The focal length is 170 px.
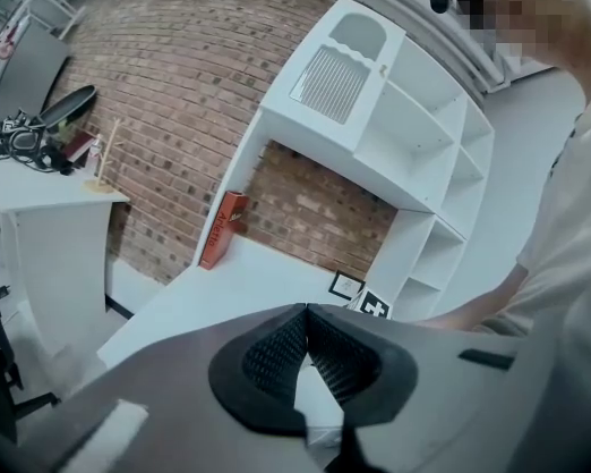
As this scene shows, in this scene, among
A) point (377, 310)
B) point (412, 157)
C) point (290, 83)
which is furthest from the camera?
point (412, 157)

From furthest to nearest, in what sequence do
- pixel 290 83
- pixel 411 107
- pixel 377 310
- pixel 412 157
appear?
pixel 412 157, pixel 411 107, pixel 290 83, pixel 377 310

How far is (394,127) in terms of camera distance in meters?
0.620

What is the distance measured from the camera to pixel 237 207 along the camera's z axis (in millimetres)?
516

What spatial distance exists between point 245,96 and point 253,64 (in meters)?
0.199

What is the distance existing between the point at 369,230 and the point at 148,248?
1180 millimetres

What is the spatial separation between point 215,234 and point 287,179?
16.44 inches

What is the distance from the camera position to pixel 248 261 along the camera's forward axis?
0.717m

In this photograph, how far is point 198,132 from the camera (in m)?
0.660

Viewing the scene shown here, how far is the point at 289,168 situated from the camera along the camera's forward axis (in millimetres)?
741

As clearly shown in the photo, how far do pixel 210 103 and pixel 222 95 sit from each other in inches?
2.79

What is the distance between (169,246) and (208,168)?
44.8 centimetres

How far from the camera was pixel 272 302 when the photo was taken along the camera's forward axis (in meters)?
0.516

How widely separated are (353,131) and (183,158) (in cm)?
75.1

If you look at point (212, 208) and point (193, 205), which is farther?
point (193, 205)

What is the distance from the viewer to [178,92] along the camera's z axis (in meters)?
0.591

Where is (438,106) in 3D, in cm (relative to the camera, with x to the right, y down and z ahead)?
(75.3, -67.0, 57.5)

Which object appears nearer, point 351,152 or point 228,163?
point 351,152

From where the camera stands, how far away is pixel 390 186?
0.541 m

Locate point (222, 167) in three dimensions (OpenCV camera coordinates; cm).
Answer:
(-33.9, -31.2, 71.5)

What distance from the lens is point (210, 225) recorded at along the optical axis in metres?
0.469

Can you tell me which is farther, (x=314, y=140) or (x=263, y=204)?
(x=263, y=204)

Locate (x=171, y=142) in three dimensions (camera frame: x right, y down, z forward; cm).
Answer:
(-60.8, -44.1, 65.5)
